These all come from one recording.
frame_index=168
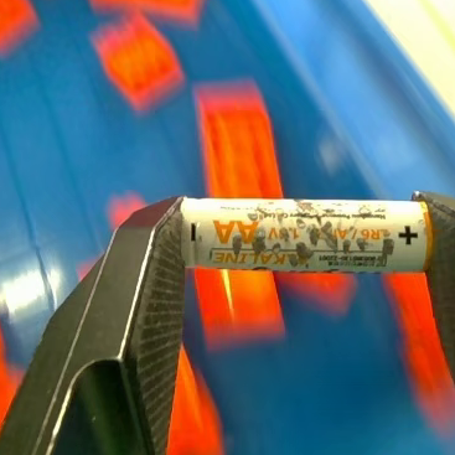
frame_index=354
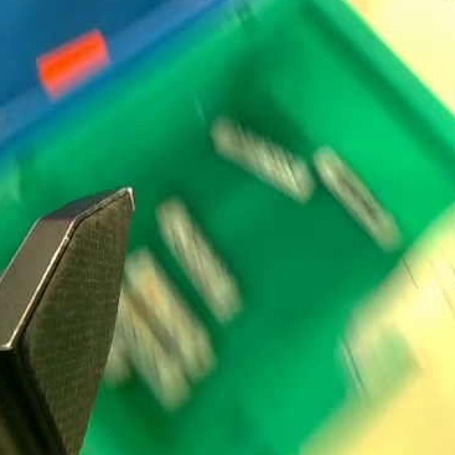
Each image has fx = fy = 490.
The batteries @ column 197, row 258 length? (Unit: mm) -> 54 millimetres.
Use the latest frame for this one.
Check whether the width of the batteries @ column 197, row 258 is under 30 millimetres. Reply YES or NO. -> YES.
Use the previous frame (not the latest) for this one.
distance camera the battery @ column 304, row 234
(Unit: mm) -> Maybe 92 millimetres.
